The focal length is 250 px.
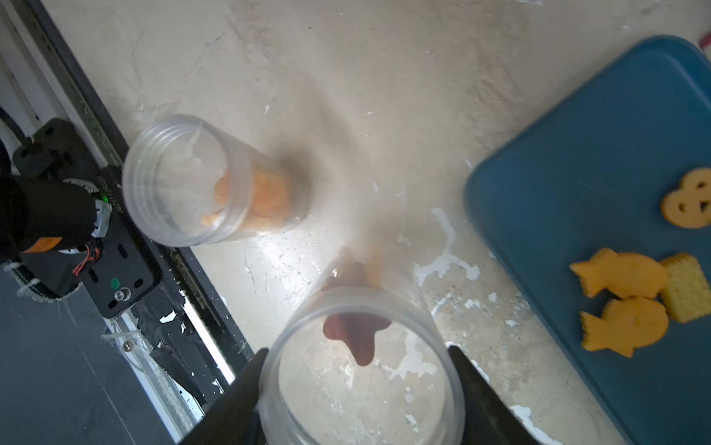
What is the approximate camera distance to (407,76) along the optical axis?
0.783 ft

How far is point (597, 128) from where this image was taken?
0.718ft

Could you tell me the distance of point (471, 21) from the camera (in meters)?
0.234

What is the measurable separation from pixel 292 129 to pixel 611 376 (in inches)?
14.00

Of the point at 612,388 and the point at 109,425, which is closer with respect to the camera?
the point at 612,388

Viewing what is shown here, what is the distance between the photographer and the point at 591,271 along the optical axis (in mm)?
210

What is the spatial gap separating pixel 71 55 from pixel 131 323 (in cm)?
27.9

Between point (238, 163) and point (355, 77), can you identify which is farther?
point (355, 77)

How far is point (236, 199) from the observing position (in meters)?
0.136

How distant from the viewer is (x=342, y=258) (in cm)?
24.3

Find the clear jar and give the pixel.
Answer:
[361, 384]

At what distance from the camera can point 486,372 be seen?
0.751 feet

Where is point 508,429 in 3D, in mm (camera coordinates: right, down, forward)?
(37, 47, 60)

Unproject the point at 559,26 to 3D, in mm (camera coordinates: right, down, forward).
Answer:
(187, -165, 226)

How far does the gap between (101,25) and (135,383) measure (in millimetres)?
358

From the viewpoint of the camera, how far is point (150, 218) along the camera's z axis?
130mm

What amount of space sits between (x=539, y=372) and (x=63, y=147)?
51.1 cm
